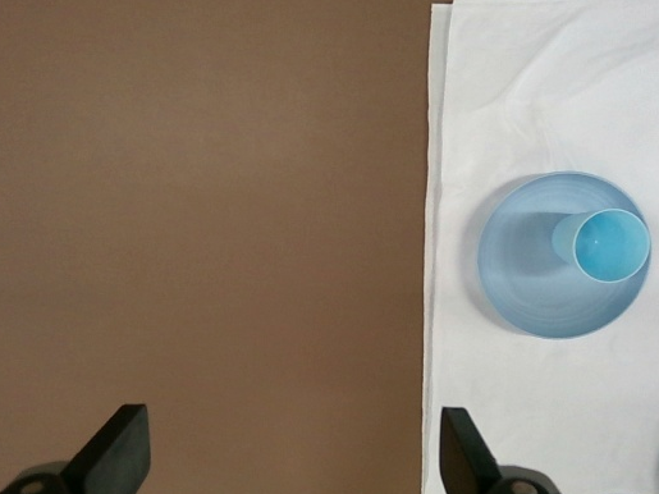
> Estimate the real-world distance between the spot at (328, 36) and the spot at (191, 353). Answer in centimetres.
The actual distance between the spot at (328, 36) and the spot at (191, 353) is close to 42.5 centimetres.
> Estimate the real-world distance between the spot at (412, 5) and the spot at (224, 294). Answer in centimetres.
The actual distance between the spot at (412, 5) and the spot at (224, 294) is close to 40.9 centimetres.
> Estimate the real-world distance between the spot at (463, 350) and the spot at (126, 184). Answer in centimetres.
The actual distance between the spot at (463, 350) and the spot at (126, 184) is close to 46.6 centimetres.
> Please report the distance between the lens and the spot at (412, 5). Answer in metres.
The distance from the camera to the spot at (412, 5) is 0.565 metres.
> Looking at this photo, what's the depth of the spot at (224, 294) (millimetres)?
The depth of the spot at (224, 294) is 623 millimetres.
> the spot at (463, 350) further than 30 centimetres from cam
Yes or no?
Yes.
